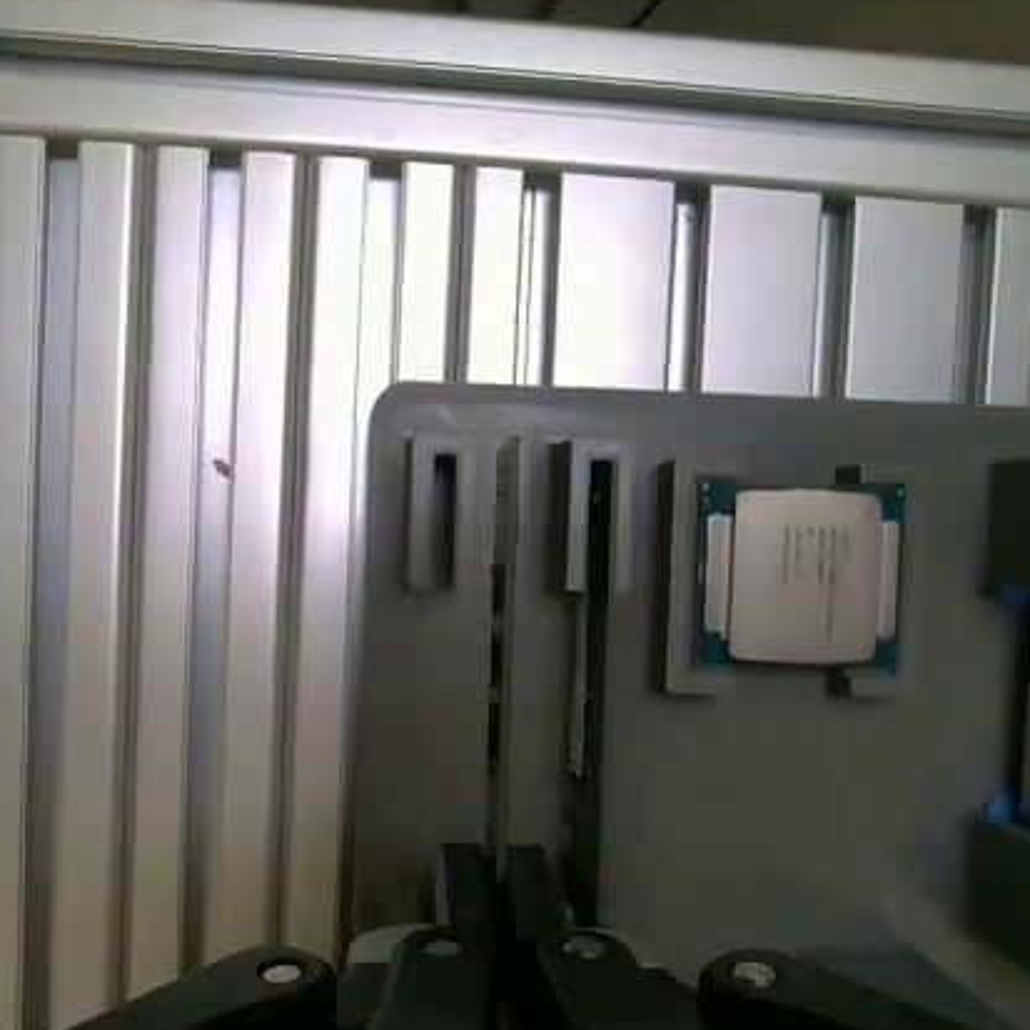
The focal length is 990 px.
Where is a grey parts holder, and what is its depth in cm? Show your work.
Location: (774, 811)
Opposite edges: (360, 678), (1012, 723)
Apparent size = sqrt((1012 - 360)^2 + (723 - 678)^2) = 654 px
True size ≈ 17.2 cm
Depth = focal length * true size / apparent size = 990 * 17.2 / 654 = 26.0 cm
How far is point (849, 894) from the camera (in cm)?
25.5
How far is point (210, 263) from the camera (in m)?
0.249
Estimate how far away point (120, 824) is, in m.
0.251
